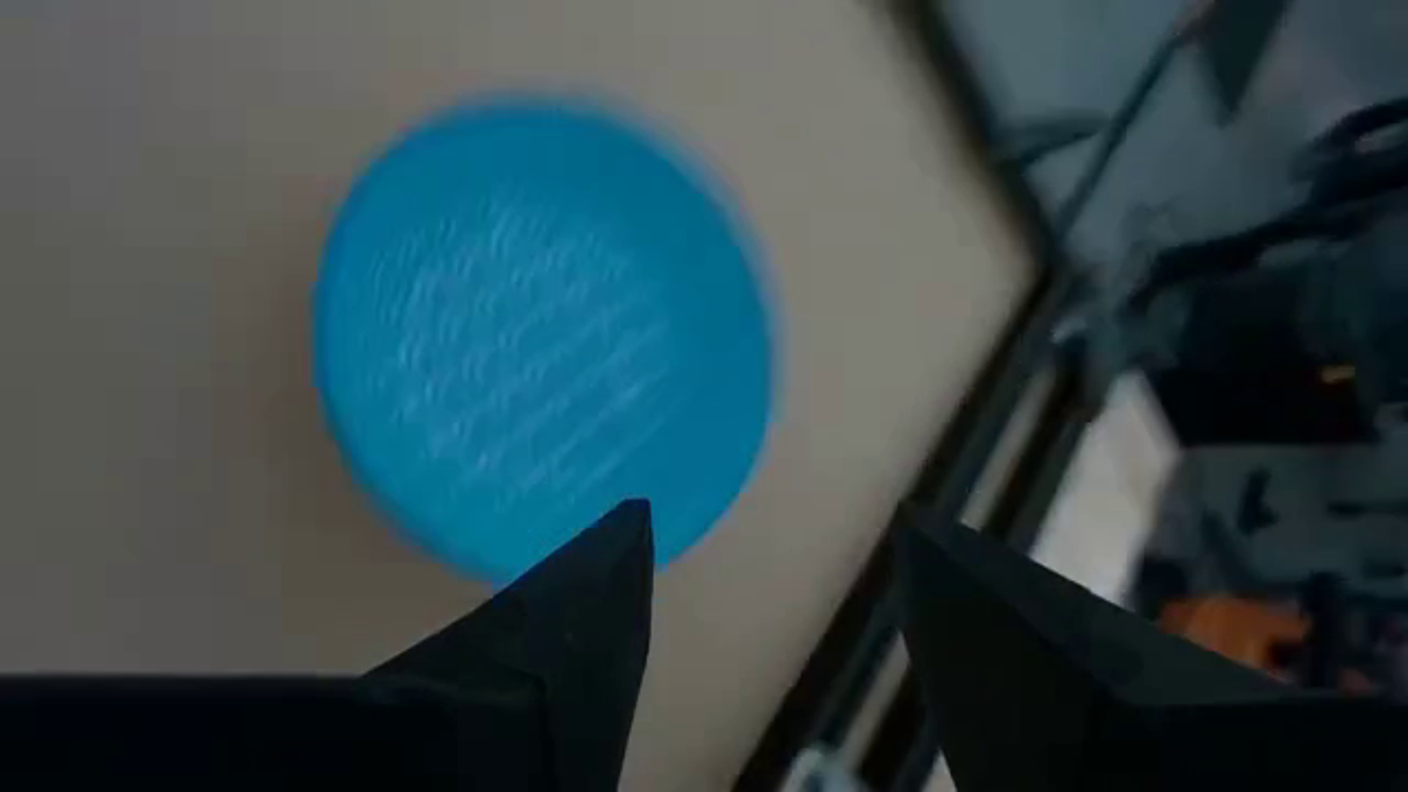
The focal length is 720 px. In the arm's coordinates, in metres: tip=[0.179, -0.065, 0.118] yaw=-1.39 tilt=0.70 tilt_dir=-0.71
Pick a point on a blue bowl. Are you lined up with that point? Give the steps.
Blue bowl: at (540, 331)
Where the gripper would land if it went straight down: (579, 492)
Gap right in the image ≈ -0.010 m
Gap up in the image ≈ 0.039 m
Image right, in the arm's axes = (cos(yaw), sin(yaw)) = (cos(-1.39), sin(-1.39)) = (0.180, -0.984)
Image up, in the arm's axes = (-sin(yaw), cos(yaw)) = (0.984, 0.180)
Move = gap right × image right + gap up × image up = -0.010 × (0.180, -0.984) + 0.039 × (0.984, 0.180) = (0.037, 0.017) m
Goal = tip + move = (0.179, -0.065) + (0.037, 0.017) = (0.216, -0.048) m
Length of the move = √(0.037² + 0.017²) = 0.041 m
Lined up (within 0.02 m)? 0.041 ≥ 0.02, so no
